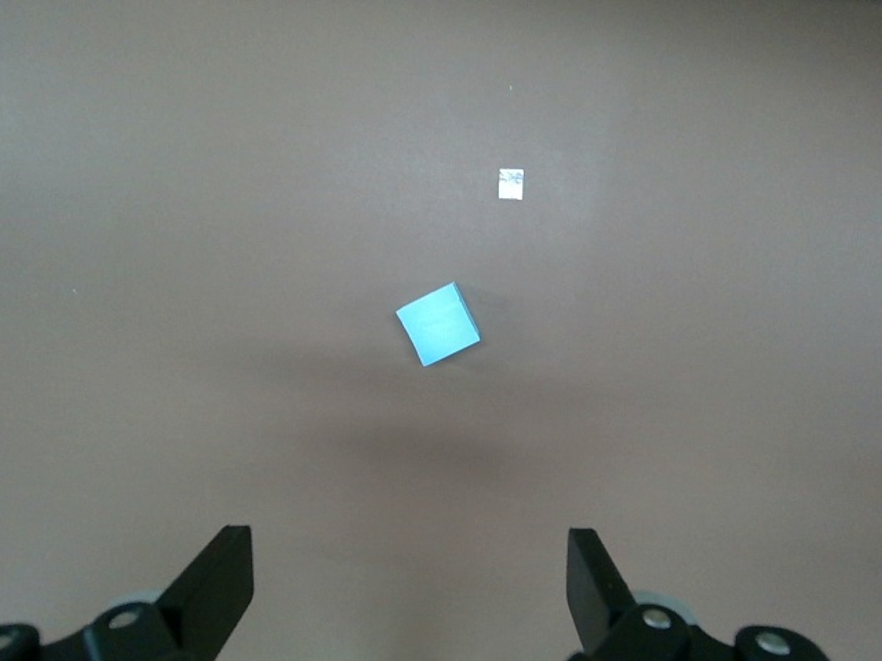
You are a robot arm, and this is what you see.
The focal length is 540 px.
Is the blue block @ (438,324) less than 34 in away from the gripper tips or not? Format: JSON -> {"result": true}
